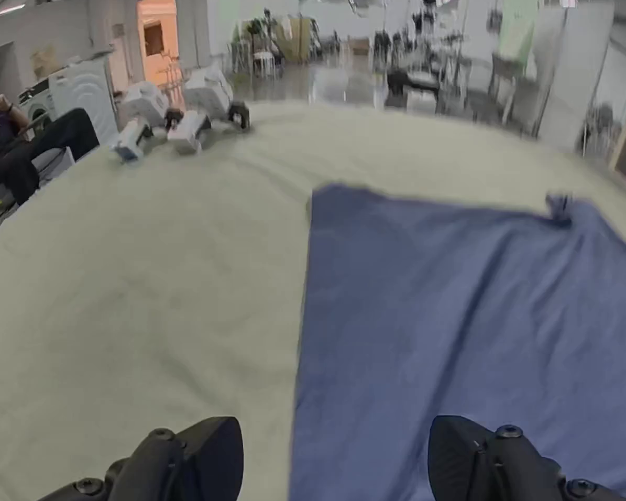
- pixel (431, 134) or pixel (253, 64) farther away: Pixel (253, 64).
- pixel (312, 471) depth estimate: 16.4 centimetres.
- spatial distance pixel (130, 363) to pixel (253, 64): 563.3 centimetres.
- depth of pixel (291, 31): 542.3 centimetres.
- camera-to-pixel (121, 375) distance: 21.5 centimetres.
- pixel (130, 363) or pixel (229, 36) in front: Pixel (130, 363).
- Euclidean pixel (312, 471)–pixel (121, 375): 18.4 centimetres.
